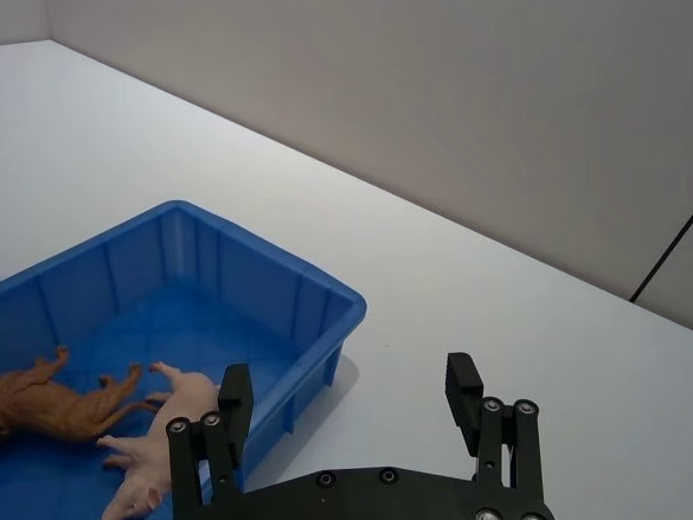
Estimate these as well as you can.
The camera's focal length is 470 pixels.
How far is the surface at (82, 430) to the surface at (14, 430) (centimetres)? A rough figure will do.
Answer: That's roughly 4 centimetres.
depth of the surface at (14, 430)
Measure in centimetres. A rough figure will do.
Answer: Somewhere near 25 centimetres.
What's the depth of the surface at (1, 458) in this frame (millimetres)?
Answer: About 255 millimetres from the camera.
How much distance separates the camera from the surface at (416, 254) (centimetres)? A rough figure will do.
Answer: Around 48 centimetres.
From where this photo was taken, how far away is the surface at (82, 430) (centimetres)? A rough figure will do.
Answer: Around 25 centimetres.
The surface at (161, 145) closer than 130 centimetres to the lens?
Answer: yes
